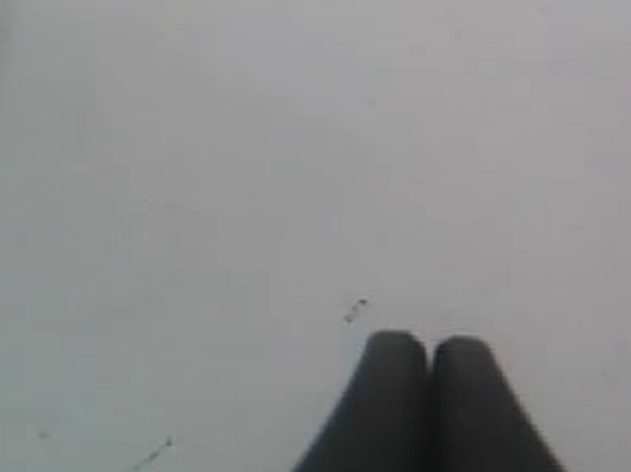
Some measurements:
Can you tell how far the point at [558, 29] is from the camera? Roughly is fine. Don't use digits.
Answer: Thirty-three centimetres.
how far away is the point at [216, 255] from the camera in this shot
Roughly is fine. Don't use digits.
Answer: Thirty-one centimetres.
For the log: distance between the point at [316, 177] and the point at [612, 416]? Roughly is fine. Don't use digits.
Answer: Eleven centimetres.
Where along the depth axis is the point at [35, 142], counting from the camera? Roughly is fine. Don't use digits.
Answer: Thirty-three centimetres.
Looking at this photo, what's the depth of the point at [451, 146]? Roughly is fine. Don't use digits.
Answer: Thirty-two centimetres.
For this image, determine the depth of the point at [612, 416]. Roughly is fine. Don't use digits.
Answer: Twenty-nine centimetres.
